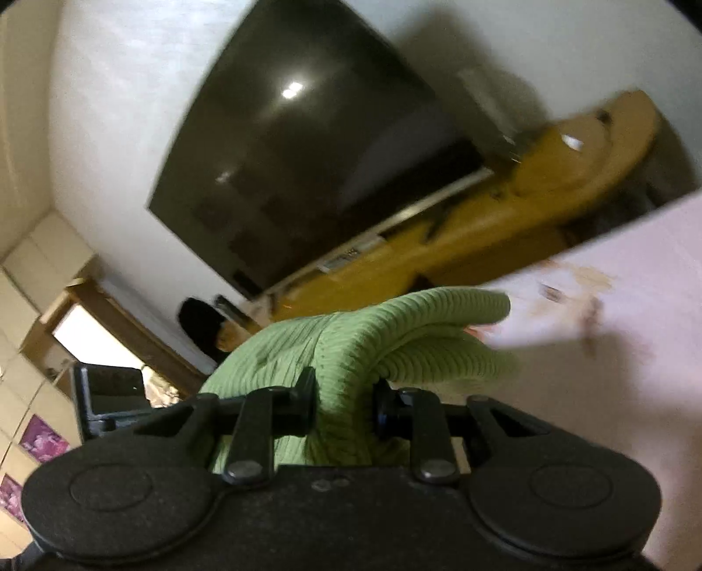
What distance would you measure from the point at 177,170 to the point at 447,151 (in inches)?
35.99

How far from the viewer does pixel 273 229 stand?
1092mm

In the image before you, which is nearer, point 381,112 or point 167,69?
point 381,112

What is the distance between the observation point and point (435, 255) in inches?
29.05

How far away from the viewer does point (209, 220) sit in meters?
1.169

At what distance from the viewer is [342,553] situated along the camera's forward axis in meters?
0.036

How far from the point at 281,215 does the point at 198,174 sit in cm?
34.5

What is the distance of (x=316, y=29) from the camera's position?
0.546 m

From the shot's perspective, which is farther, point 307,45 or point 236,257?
point 236,257

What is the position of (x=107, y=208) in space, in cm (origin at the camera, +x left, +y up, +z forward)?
(168.6, 63.2, 184.3)

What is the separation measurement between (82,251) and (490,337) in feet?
10.686

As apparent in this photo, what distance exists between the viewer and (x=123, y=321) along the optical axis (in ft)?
9.235

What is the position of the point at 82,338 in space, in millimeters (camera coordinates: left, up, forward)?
(2759, -444, 2642)

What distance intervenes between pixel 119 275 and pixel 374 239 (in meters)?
2.703

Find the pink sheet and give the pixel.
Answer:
[636,307]

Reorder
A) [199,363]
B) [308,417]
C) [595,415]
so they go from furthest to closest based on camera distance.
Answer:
[199,363] > [595,415] > [308,417]

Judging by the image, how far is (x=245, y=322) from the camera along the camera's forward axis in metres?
1.490

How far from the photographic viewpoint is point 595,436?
17.9 centimetres

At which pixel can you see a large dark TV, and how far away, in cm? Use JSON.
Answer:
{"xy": [307, 153], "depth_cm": 82.4}
